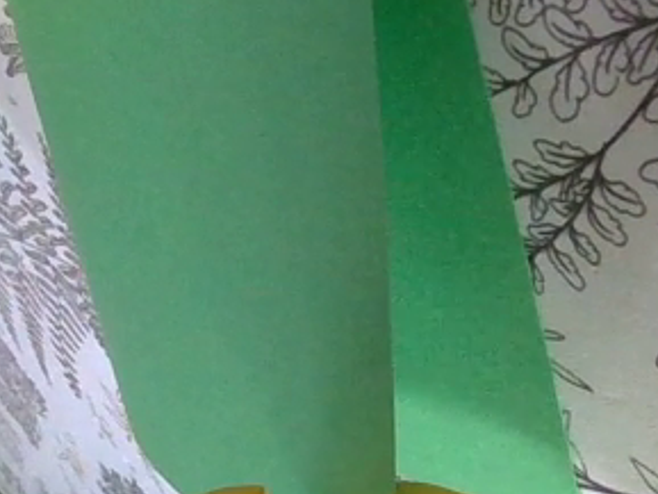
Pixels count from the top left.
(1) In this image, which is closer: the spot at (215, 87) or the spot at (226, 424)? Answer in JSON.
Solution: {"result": "spot at (215, 87)"}
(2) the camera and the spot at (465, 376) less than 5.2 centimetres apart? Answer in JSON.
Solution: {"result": false}
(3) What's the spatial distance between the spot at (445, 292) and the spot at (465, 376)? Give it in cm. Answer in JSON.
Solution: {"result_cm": 1.1}
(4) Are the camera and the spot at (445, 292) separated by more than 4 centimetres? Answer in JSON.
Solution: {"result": true}
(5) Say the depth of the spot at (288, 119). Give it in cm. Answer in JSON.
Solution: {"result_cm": 10.3}
